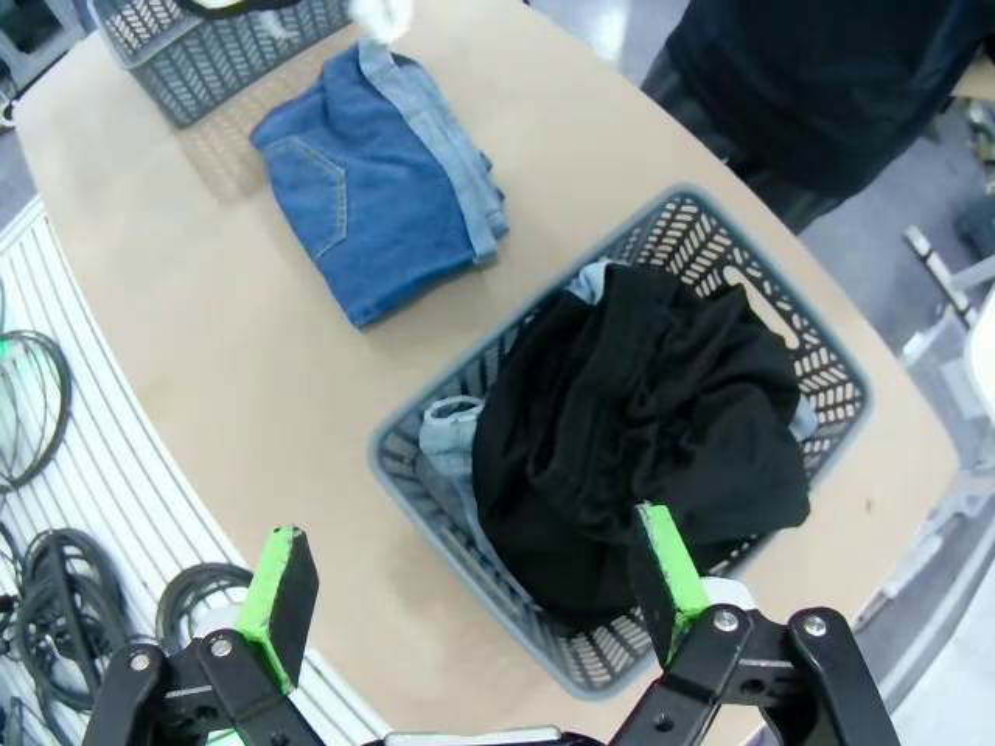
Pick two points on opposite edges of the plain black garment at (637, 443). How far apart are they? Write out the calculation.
Actual span ≈ 19.6 cm
Endpoints: (561, 292), (696, 560)
Span in the image = √((696 - 561)² + (560 - 292)²) = 300 px
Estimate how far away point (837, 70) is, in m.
0.45
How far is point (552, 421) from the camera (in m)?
0.36
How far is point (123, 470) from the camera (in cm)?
58.0
